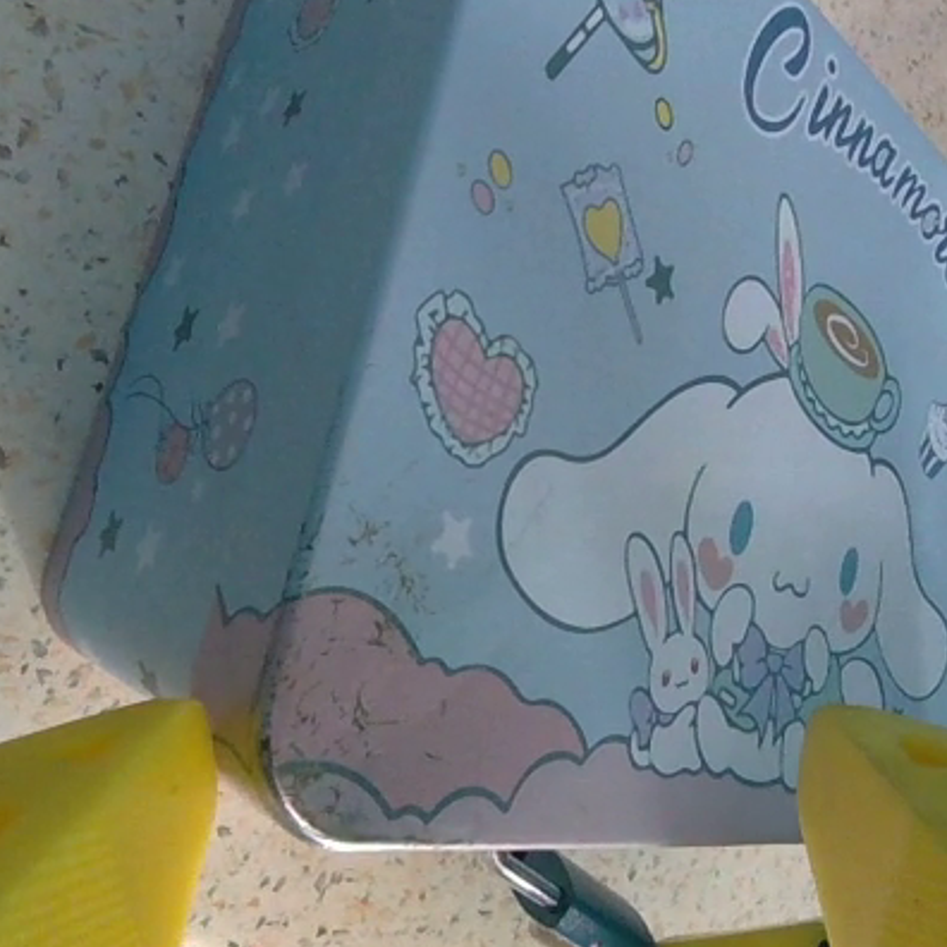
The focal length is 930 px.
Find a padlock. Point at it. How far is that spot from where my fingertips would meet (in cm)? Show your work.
Where the fingertips would meet: at (505, 749), depth ≈ 9.3 cm
Padlock: at (558, 893), depth ≈ 16.6 cm
Forward = object depth − fingertip depth = 16.6 − 9.3 = 7.3 cm
Right of the fingertips ≈ 1.1 cm
Down from the fingertips ≈ 5.3 cm
Straight-line distance = √(forward² + right² + down²) = √(7.3² + 1.1² + 5.3²) = 9.1 cm
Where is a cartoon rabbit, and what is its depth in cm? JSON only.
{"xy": [666, 744], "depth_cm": 12.1}
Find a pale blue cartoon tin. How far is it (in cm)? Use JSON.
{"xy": [553, 443], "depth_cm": 10.8}
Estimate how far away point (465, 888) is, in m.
0.202
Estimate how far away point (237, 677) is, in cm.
9.0
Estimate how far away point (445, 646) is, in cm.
9.7
